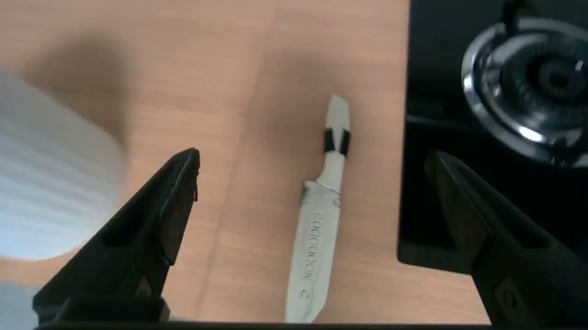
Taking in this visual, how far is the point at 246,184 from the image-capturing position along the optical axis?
375 mm

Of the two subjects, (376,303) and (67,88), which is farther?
(67,88)

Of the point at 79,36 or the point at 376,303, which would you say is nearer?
the point at 376,303

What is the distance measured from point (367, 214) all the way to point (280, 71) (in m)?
0.231

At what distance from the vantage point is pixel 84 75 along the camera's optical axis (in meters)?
0.459

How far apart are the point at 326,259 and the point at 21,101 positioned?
0.309 metres

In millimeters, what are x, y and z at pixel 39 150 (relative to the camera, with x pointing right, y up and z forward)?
(-215, 12, 255)

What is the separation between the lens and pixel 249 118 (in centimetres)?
41.6

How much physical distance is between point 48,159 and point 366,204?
323 millimetres

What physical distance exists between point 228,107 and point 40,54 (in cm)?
33.1

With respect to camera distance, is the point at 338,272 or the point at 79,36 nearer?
the point at 338,272

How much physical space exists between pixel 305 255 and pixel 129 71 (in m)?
0.381

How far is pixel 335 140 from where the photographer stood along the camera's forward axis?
1.181ft

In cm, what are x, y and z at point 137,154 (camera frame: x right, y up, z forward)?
(-20.7, 1.4, 40.1)

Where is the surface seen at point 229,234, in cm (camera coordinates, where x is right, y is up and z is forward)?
(-7.4, -8.3, 35.6)

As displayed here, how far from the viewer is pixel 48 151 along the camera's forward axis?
26.2 cm

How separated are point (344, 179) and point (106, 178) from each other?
0.909 ft

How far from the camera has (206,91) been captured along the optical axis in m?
0.437

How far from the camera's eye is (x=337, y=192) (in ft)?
1.125

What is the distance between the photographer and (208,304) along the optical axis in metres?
0.329

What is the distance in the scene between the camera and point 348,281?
1.094 ft
